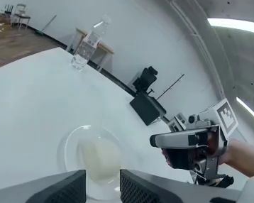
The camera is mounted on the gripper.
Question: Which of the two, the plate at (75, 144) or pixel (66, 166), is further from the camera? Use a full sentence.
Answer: In this photo, of the plate at (75, 144) and pixel (66, 166), the more distant one is the plate at (75, 144).

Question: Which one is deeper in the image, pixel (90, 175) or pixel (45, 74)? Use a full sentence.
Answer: Comparing pixel (45, 74) with pixel (90, 175), the object at greater depth is pixel (45, 74).

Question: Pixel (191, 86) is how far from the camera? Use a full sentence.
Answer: By my estimate, pixel (191, 86) is 423.7 centimetres from the camera.

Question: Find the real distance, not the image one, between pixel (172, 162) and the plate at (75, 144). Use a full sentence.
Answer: The distance from pixel (172, 162) to the plate at (75, 144) is 19.2 centimetres.

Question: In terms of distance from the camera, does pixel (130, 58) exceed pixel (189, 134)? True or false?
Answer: true

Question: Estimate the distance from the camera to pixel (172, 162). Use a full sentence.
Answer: The camera is separated from pixel (172, 162) by 19.2 centimetres.

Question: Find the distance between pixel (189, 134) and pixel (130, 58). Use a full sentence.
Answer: As the crow flies, pixel (189, 134) to pixel (130, 58) is 348.6 centimetres.

